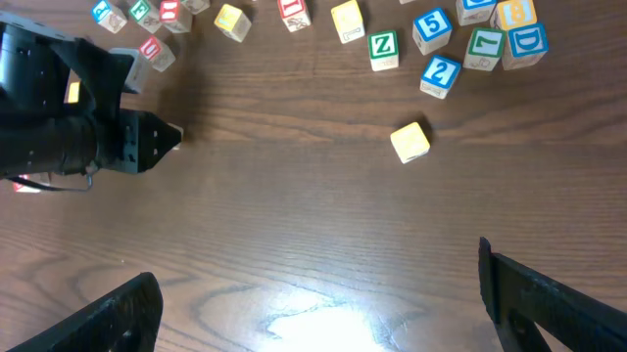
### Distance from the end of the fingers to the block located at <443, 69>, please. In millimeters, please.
301 millimeters

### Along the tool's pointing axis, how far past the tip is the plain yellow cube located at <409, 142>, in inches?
9.3 inches

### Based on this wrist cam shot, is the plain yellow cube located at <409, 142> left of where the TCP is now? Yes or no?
no

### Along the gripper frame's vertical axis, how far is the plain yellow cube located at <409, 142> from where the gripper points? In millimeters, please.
down: 34 millimeters

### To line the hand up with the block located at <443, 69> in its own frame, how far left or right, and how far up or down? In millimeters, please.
right: 134 millimeters, then up: 34 millimeters

